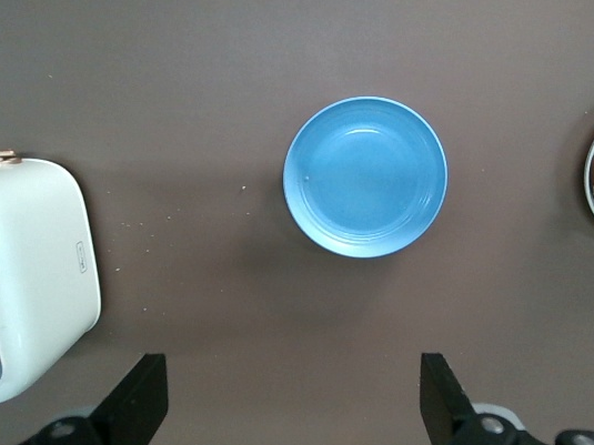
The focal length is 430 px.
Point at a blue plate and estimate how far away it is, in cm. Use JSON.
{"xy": [366, 162], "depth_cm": 53.1}
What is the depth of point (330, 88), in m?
0.517
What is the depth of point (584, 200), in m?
0.561
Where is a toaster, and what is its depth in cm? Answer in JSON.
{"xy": [28, 248], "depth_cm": 41.4}
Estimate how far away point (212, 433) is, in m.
0.619
